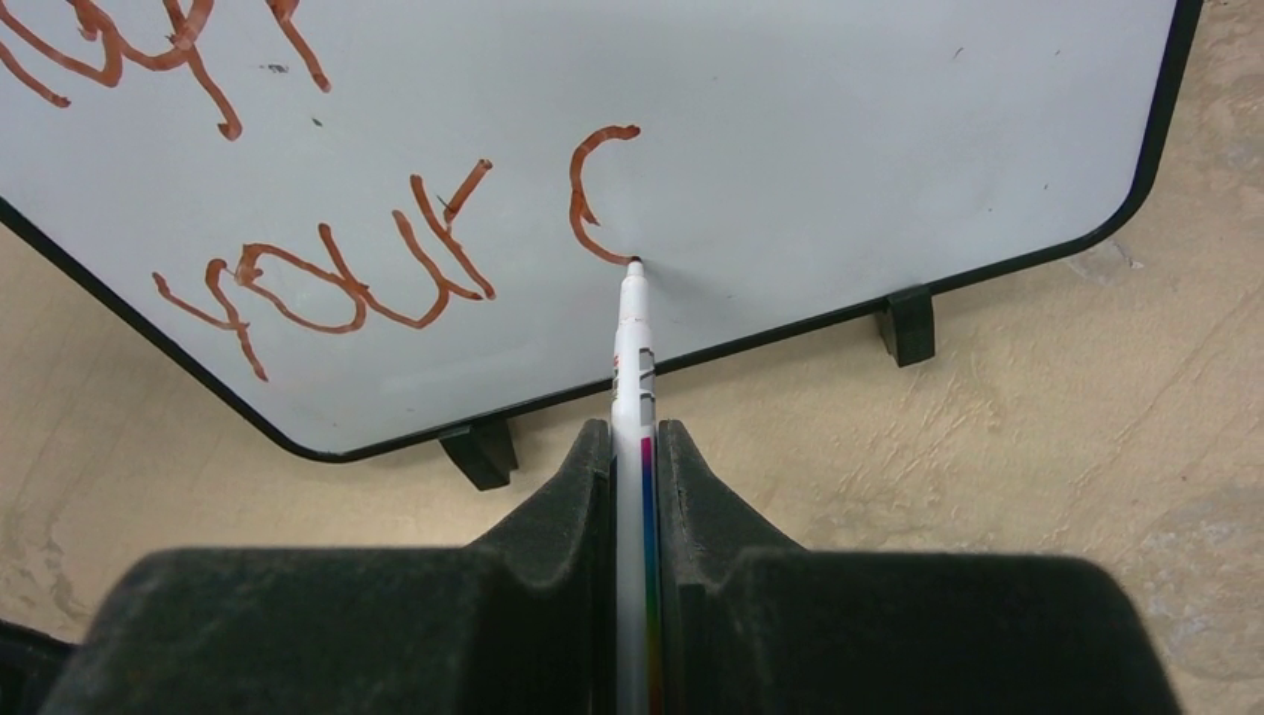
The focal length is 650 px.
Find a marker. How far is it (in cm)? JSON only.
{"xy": [634, 435], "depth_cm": 13.0}
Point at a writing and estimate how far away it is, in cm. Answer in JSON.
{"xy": [182, 60], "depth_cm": 14.4}
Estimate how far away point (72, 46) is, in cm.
14.0
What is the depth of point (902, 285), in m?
0.201
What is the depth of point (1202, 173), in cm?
22.4
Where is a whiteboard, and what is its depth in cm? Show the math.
Position in the image: (349, 186)
Opposite edges: (17, 229), (1097, 229)
Span in the image = 1097 - 17 = 1080 px
True span ≈ 30.3 cm
Distance from the camera = focal length * true span / span in the image = 650 * 30.3 / 1080 = 18.2 cm
